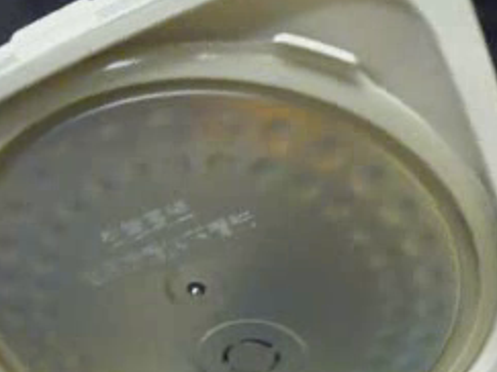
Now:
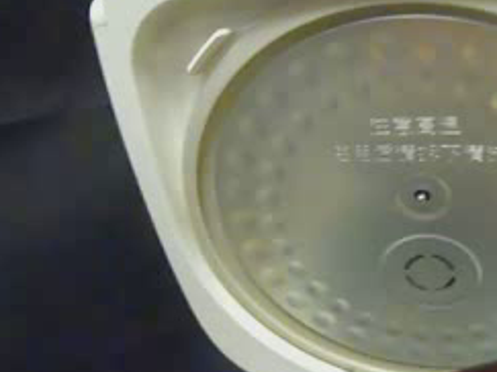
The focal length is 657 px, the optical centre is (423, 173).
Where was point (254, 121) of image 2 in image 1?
[1, 275]
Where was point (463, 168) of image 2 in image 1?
[218, 248]
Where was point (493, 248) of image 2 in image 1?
[298, 312]
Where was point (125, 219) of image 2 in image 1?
hidden
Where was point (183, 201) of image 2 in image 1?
out of view
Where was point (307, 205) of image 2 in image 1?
[99, 332]
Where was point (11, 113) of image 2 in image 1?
out of view
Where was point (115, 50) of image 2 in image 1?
out of view
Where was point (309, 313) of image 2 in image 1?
out of view
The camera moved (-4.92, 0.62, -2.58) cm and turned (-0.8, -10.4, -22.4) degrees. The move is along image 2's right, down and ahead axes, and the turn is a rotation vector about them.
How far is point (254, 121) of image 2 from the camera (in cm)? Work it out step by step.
Same point in image 1: (1, 275)
Lens distortion: too large to triangulate
Depth ≈ 24.2 cm
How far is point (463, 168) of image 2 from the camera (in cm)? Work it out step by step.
Same point in image 1: (218, 248)
Lens distortion: too large to triangulate
Depth ≈ 24.5 cm
